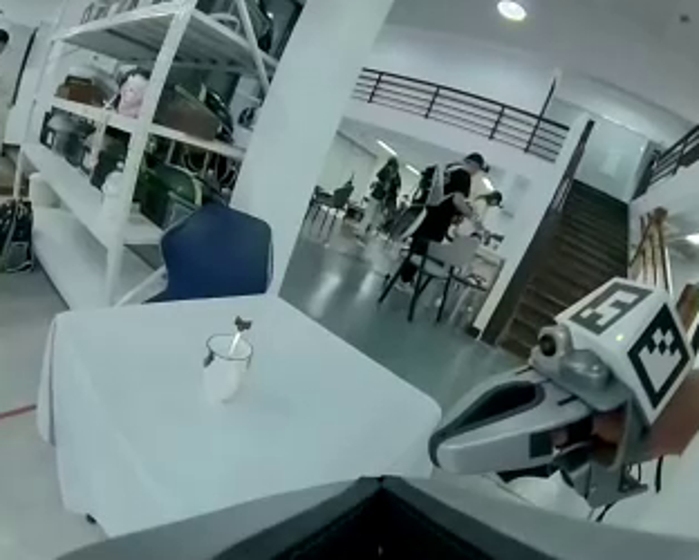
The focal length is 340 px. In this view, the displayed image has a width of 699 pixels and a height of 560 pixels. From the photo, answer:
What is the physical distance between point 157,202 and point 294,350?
1.086m

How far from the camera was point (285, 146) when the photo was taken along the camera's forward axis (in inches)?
53.65

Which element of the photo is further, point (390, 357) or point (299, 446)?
point (390, 357)

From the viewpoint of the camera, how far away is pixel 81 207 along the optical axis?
1.346 metres

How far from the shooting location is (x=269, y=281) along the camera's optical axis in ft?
4.129

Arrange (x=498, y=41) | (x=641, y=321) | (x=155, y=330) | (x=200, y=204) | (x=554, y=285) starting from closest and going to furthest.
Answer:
(x=641, y=321), (x=155, y=330), (x=200, y=204), (x=554, y=285), (x=498, y=41)

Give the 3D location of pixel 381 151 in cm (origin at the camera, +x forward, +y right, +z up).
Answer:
(660.8, 61.7, 259.5)

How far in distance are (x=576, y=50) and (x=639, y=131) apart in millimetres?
1904

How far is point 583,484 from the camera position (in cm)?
18.2

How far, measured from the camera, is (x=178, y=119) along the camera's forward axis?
126.6cm

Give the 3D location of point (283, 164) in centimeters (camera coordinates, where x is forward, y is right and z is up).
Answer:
(138.4, -27.7, 47.9)

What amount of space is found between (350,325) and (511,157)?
5.153 metres

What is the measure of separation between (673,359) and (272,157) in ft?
4.693

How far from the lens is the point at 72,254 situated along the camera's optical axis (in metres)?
1.817

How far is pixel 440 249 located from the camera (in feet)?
8.441

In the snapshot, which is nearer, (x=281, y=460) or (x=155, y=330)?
(x=281, y=460)

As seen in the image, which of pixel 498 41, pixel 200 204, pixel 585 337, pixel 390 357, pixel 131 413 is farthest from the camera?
pixel 498 41

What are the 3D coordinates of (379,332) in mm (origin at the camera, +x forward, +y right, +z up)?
(2367, 212, -374)

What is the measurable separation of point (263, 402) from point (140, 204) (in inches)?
54.58

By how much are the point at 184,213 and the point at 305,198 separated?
52.7 cm

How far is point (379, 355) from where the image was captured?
6.786 ft

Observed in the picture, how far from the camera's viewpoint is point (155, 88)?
1.002m

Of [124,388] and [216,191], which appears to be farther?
[216,191]
